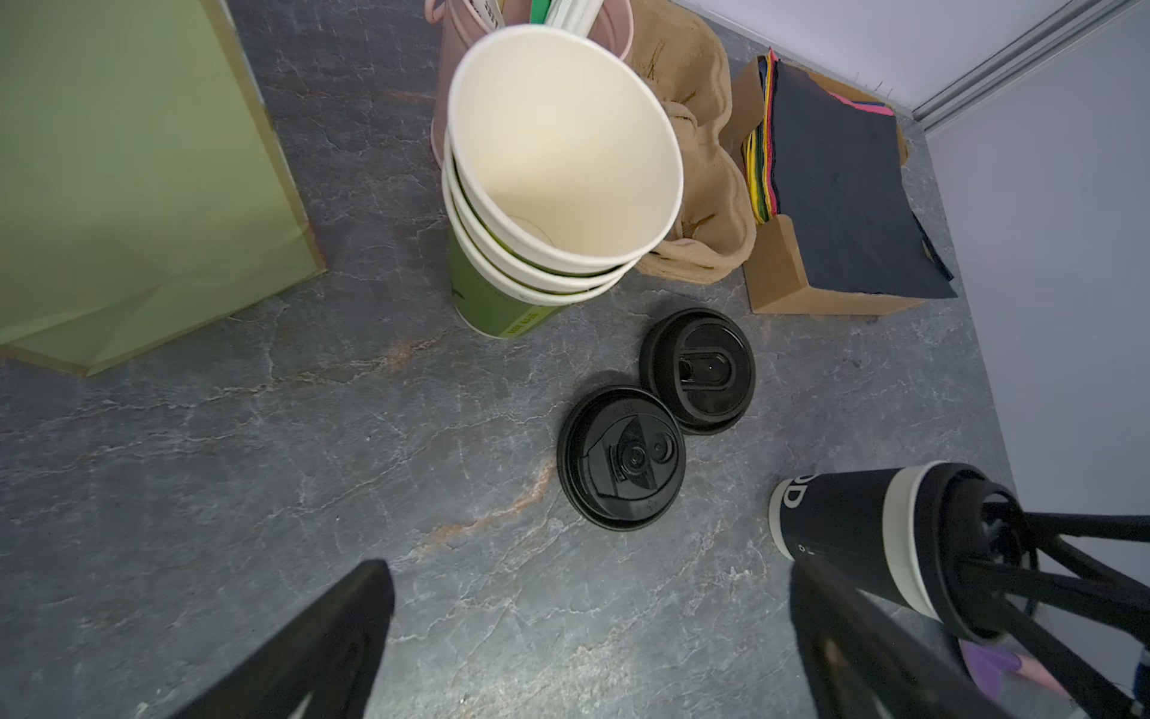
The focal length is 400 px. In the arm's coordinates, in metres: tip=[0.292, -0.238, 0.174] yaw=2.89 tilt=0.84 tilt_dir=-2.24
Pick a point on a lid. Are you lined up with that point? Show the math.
Lid: pixel (620, 438)
Spot straight below the gripper: (462, 525)
Offset right in the picture ≈ 0.089 m
Offset up in the picture ≈ 0.047 m
Picture right, in the arm's axes = (cos(yaw), sin(yaw)) = (cos(2.89), sin(2.89)) = (-0.969, 0.249)
Picture up, in the arm's axes = (-sin(yaw), cos(yaw)) = (-0.249, -0.969)
Move = offset right × picture right + offset up × picture up = 0.089 × (-0.969, 0.249) + 0.047 × (-0.249, -0.969) = (-0.098, -0.023) m
Goal = tip + move = (0.292, -0.238) + (-0.098, -0.023) = (0.194, -0.261) m
Length of the move = √((-0.098)² + (-0.023)²) = 0.101 m
Lined up (within 0.02 m)? 0.101 ≥ 0.02, so no
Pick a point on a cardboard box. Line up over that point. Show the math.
Cardboard box: pixel (780, 290)
Spot straight below the gripper: (462, 525)
Offset right in the picture ≈ 0.238 m
Offset up in the picture ≈ 0.163 m
Picture right, in the arm's axes = (cos(yaw), sin(yaw)) = (cos(2.89), sin(2.89)) = (-0.969, 0.249)
Picture up, in the arm's axes = (-sin(yaw), cos(yaw)) = (-0.249, -0.969)
Move = offset right × picture right + offset up × picture up = 0.238 × (-0.969, 0.249) + 0.163 × (-0.249, -0.969) = (-0.271, -0.099) m
Goal = tip + move = (0.292, -0.238) + (-0.271, -0.099) = (0.021, -0.337) m
Length of the move = √((-0.271)² + (-0.099)²) = 0.289 m
Lined up to begin with (within 0.02 m)? 0.289 ≥ 0.02, so no
